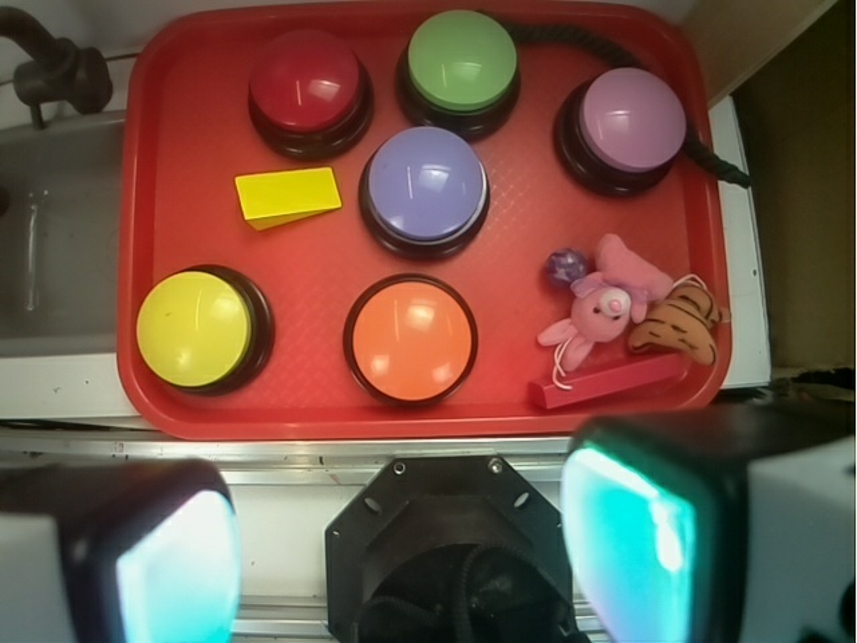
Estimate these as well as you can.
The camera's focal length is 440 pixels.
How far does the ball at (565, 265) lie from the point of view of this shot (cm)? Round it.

roughly 28 cm

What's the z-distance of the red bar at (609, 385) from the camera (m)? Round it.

roughly 0.28 m

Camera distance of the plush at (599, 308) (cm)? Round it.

roughly 27 cm

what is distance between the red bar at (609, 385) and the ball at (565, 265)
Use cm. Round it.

roughly 8 cm

